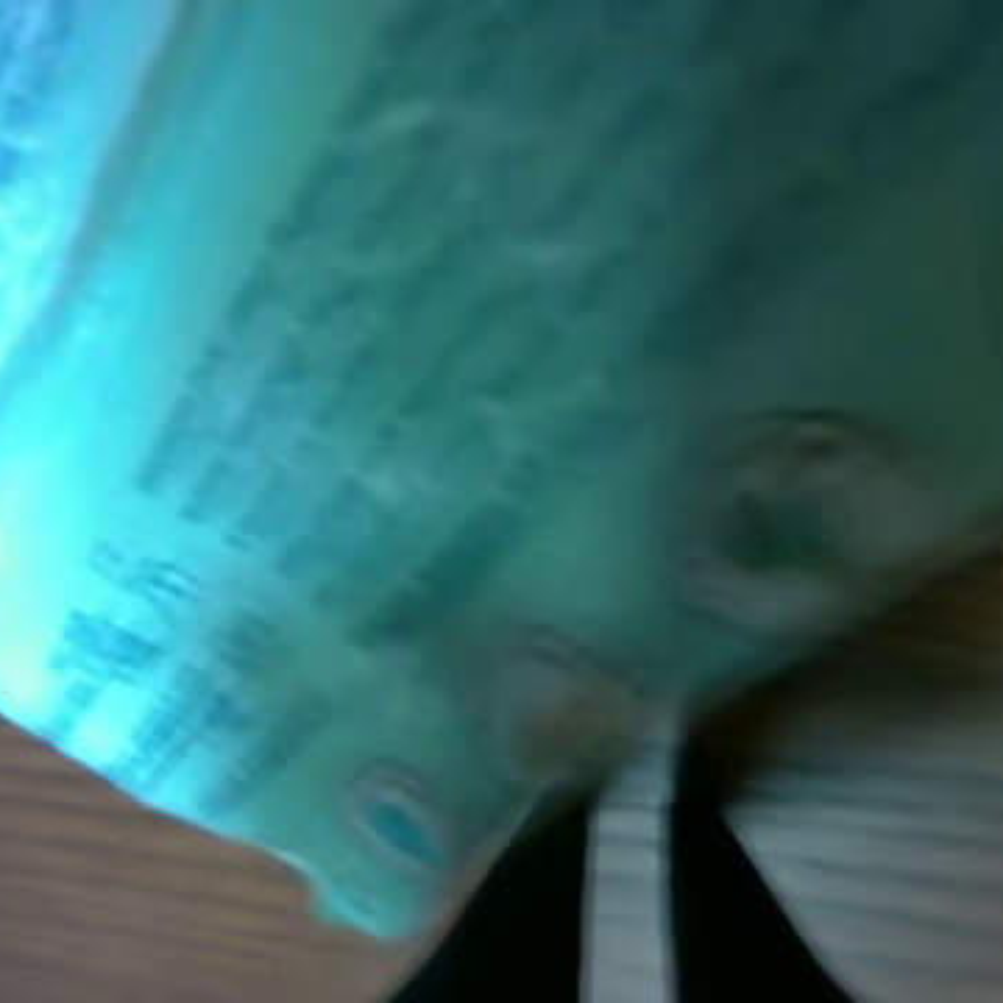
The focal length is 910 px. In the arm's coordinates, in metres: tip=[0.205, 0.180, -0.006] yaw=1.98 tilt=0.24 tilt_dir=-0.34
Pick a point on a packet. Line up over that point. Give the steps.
Packet: pixel (424, 360)
Spot straight below the gripper: (638, 809)
Gap right in the image: about -0.017 m
Gap up in the image: about 0.051 m
Image right, in the arm's axes = (cos(yaw), sin(yaw)) = (cos(1.98), sin(1.98)) = (-0.398, 0.917)
Image up, in the arm's axes = (-sin(yaw), cos(yaw)) = (-0.917, -0.398)
Move = gap right * image right + gap up * image up = -0.017 * (-0.398, 0.917) + 0.051 * (-0.917, -0.398) = (-0.040, -0.036) m
New position = tip + move = (0.205, 0.180) + (-0.040, -0.036) = (0.165, 0.144) m
Distance to move = sqrt((-0.040)^2 + (-0.036)^2) = 0.054 m
Lined up to begin with (within 0.02 m)? 0.054 >= 0.02, so no
